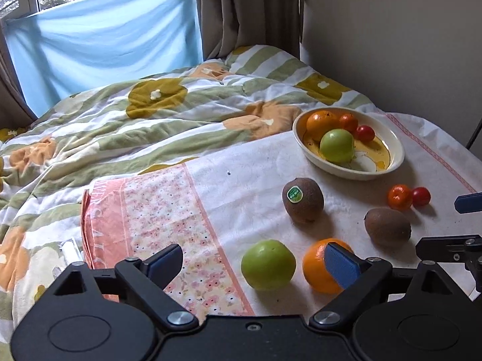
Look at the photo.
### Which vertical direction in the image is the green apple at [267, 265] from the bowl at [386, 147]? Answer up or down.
Down

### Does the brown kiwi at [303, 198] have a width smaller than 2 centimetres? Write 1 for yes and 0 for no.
0

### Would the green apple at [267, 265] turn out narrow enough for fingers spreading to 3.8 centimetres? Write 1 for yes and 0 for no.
0

